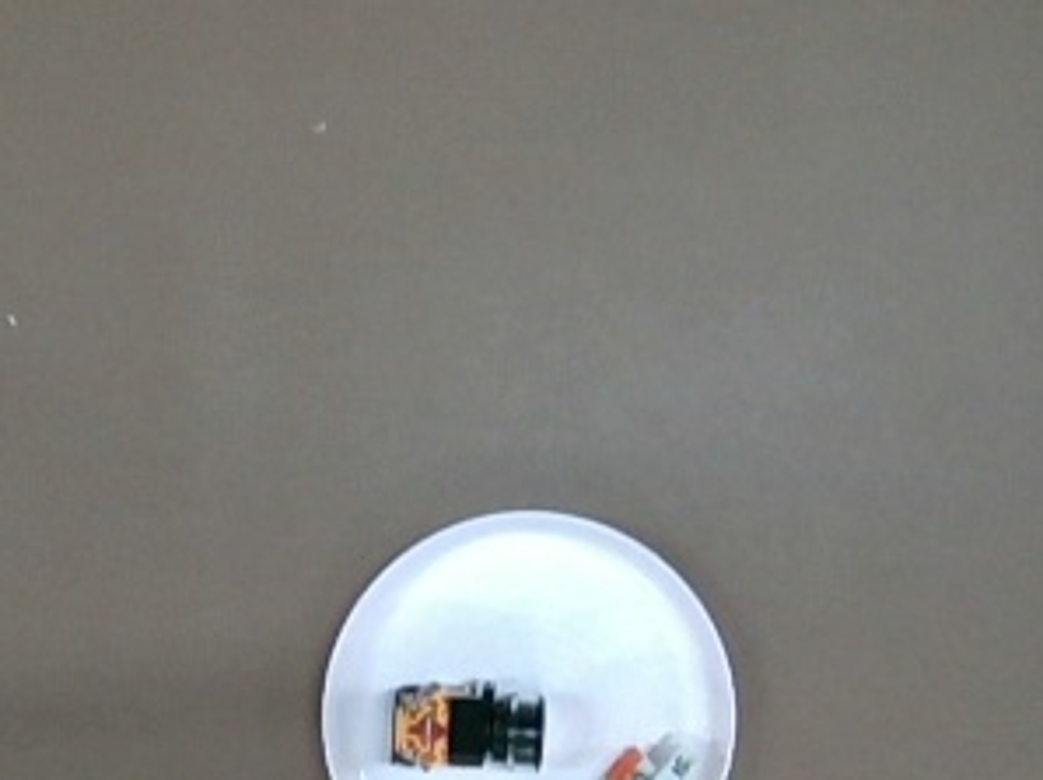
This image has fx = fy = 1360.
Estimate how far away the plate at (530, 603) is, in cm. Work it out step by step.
Real size ≈ 18.3 cm
Edge pixels: (323, 718), (733, 718)
Apparent size = 733 - 323 = 410 px
Depth = focal length · real size / apparent size = 1360 · 18.3 / 410 = 60.7 cm
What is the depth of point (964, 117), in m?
0.621
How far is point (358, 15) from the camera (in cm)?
62.1
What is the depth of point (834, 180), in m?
0.621
